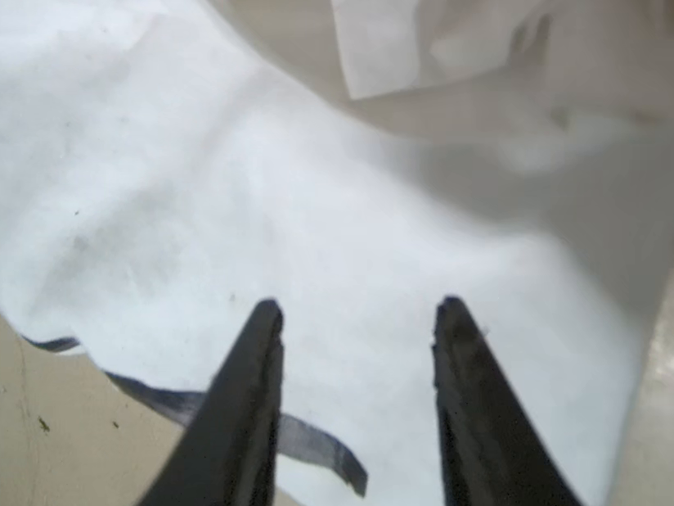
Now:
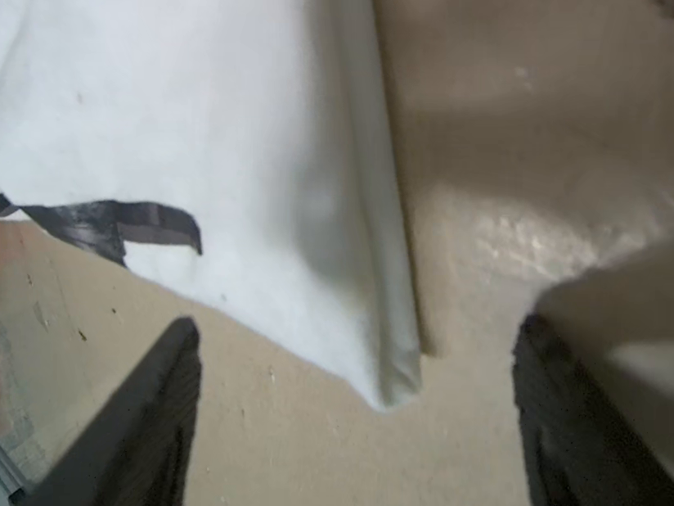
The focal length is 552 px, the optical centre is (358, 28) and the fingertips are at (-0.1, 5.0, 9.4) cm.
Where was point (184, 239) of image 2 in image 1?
[328, 464]
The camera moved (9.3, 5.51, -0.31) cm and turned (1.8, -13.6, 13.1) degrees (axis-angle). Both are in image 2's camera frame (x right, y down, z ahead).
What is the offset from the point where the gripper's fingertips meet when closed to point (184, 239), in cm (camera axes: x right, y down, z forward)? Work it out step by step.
Same point in image 1: (328, 464)
Lens distortion: small
Without the rotation = (328, 464) rotated by (-1.8, 13.6, -13.1) degrees = (570, 490)
Shift in x = 570 - 184 = 386 px
Pixels from centre = 570 - 358 = 212 px
Depth = (focal length * move right - pixels from centre * move ahead) / shift = (552 * 9.3 - 212 * (-0.31)) / 386 = (5133.6 - (-65.72)) / 386 = 5199.32 / 386 = 13.5 cm
Right of the camera: about -4.3 cm
Down from the camera: about 4.8 cm
From the fingertips = (right, down, depth) - fingertips = (-4.3, 4.8, 13.5) - (-0.1, 5.0, 9.4) = (-4.2, -0.2, 4.1) cm
Between the fingers? no
